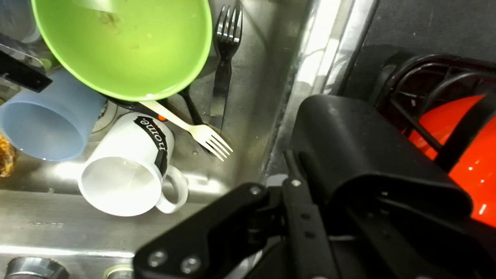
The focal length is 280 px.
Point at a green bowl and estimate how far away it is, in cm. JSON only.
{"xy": [128, 46], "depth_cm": 29.8}
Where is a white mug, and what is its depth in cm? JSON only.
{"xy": [126, 166], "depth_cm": 31.5}
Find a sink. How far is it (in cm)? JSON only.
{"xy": [252, 120], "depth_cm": 35.5}
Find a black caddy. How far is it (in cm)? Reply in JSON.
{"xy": [356, 147], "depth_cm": 11.8}
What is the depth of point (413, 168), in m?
0.109
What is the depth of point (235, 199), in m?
0.112
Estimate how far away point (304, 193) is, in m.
0.117
